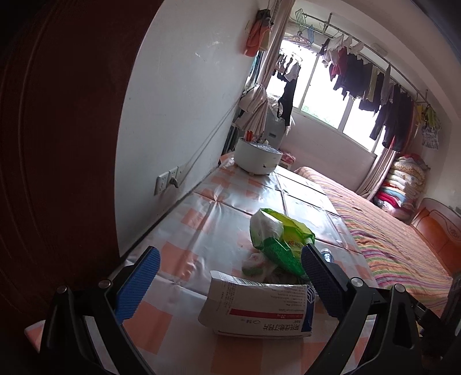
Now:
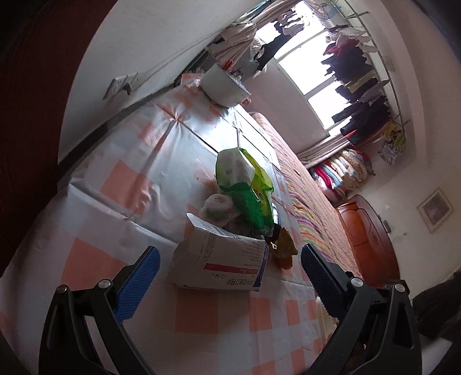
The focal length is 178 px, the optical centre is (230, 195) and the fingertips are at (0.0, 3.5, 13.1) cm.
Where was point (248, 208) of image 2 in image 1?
[280, 258]
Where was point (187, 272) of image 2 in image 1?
[215, 318]
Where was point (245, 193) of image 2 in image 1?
[273, 246]
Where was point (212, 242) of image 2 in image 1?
[232, 290]
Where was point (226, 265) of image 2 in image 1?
[257, 311]
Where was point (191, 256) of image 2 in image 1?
[213, 303]
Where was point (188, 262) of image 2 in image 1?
[212, 309]
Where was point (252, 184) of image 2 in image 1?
[285, 236]
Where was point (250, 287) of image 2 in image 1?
[298, 332]
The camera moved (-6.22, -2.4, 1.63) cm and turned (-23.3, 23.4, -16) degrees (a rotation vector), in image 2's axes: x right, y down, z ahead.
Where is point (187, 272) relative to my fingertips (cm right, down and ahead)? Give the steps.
Same point in image 1: (215, 318)
Lens distortion: noticeable, but triangulation still works here
With the camera's turn undone = (215, 318) rotated by (23.3, -23.4, 16) degrees = (120, 223)
Parallax in x = 120 − 187 = -67 px
Pixels from centre = 120 − 230 = -110 px
Depth = (focal length × move right − pixels from centre × move ahead) ÷ parallax = (178 × (-6.22) − (-110) × 1.63) ÷ (-67) = (-1107.16 − (-179.3)) ÷ (-67) = -927.86 ÷ (-67) = 13.8 cm
Right of the camera ≈ -3.7 cm
Down from the camera ≈ 6.5 cm
From the fingertips = (right, down, depth) − fingertips = (-3.7, 6.5, 13.8) − (0.0, 3.5, 13.1) = (-3.7, 3.0, 0.7) cm
Is that point where the fingertips would close? no
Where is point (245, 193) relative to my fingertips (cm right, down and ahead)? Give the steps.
Same point in image 1: (273, 246)
Lens distortion: small
With the camera's turn undone = (273, 246) rotated by (23.3, -23.4, 16) degrees = (194, 171)
Parallax in x = 194 − 245 = -51 px
Pixels from centre = 194 − 230 = -36 px
Depth = (focal length × move right − pixels from centre × move ahead) ÷ parallax = (178 × (-6.22) − (-36) × 1.63) ÷ (-51) = (-1107.16 − (-58.68)) ÷ (-51) = -1048.48 ÷ (-51) = 20.6 cm
Right of the camera = (x − centre x) × depth ÷ focal length = (245 − 230) × 20.6 ÷ 178 = 1.7 cm
Down from the camera = (y − centre y) × depth ÷ focal length = (193 − 195) × 20.6 ÷ 178 = -0.2 cm
From the fingertips = (right, down, depth) − fingertips = (1.7, -0.2, 20.6) − (0.0, 3.5, 13.1) = (1.7, -3.7, 7.5) cm
Is that point where the fingertips would close? no
